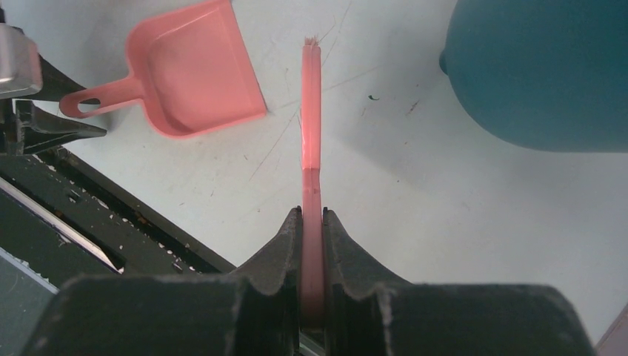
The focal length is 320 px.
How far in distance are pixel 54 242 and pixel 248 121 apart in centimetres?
28.1

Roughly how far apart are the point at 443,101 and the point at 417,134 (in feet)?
0.153

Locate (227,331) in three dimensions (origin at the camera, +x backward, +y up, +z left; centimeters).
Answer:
(-3.0, -1.4, 0.8)

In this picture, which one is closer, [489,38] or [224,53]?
[489,38]

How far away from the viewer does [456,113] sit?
0.356 m

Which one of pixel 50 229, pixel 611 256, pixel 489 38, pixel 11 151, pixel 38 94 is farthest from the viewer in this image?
pixel 50 229

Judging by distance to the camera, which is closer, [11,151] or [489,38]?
[489,38]

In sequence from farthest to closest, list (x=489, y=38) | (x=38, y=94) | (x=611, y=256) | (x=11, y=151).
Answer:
(x=611, y=256)
(x=38, y=94)
(x=11, y=151)
(x=489, y=38)

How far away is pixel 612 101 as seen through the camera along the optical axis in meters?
0.172

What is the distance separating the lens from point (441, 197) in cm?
36.0

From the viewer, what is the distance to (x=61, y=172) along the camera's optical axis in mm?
389

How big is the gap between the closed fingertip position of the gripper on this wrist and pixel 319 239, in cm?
4.4

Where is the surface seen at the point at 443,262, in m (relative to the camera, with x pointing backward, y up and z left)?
(-0.362, -0.096, -0.145)

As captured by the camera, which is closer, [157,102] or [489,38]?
[489,38]

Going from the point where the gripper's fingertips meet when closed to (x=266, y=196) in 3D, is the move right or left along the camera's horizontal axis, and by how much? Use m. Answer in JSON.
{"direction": "left", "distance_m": 0.057}

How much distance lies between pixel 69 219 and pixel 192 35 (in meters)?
0.270

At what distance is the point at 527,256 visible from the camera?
35.6cm

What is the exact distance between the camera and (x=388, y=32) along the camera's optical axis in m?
0.358

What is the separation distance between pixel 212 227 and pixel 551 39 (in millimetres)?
353

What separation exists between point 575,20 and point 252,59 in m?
0.297

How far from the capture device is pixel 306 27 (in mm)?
363

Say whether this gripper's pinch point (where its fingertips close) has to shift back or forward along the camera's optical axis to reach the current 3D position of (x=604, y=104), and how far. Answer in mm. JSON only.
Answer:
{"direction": "forward", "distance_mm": 28}

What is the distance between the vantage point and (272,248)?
9.5cm

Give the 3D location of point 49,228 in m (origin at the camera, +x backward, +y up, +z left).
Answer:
(-0.385, -0.062, 0.326)

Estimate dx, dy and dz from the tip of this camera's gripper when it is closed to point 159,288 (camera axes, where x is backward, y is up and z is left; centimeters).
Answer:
(11.7, 0.6, 1.5)

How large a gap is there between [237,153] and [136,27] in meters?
0.190

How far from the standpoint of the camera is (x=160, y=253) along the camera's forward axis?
38.1 centimetres
